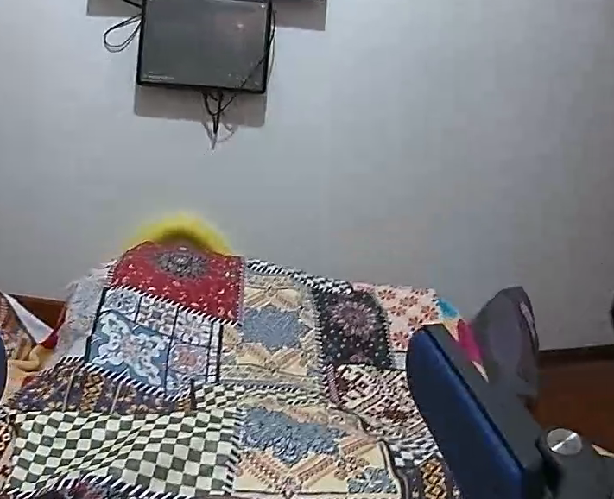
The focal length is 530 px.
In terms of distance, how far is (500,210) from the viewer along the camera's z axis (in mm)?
1865

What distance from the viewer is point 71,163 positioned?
62.72 inches

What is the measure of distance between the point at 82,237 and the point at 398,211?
107.8cm

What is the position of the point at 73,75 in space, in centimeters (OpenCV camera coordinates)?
(-73.7, -55.3, 151.3)

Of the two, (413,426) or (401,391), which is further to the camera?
(401,391)

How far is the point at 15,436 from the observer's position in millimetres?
508

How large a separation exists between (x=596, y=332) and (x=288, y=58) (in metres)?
1.768

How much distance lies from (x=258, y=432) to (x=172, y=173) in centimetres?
123.3

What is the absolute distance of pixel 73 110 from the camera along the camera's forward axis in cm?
154.4

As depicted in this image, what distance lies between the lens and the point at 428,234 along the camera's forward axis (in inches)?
72.76

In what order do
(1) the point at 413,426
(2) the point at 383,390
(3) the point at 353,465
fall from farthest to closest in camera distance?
(2) the point at 383,390, (1) the point at 413,426, (3) the point at 353,465

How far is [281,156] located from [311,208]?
0.199 m

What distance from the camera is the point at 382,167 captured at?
175.2 cm

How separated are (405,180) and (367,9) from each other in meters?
0.578

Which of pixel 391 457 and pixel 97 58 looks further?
pixel 97 58

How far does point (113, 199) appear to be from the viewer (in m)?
1.651

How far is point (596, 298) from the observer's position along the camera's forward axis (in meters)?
2.063

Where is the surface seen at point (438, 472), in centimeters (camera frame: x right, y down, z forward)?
(15.2, 24.7, 54.0)

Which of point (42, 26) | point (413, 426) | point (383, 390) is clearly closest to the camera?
point (413, 426)

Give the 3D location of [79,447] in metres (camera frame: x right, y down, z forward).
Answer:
(-0.240, 0.227, 0.520)

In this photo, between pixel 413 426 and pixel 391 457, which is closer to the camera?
pixel 391 457

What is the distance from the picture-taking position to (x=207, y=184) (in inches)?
66.32

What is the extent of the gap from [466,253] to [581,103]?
739 millimetres
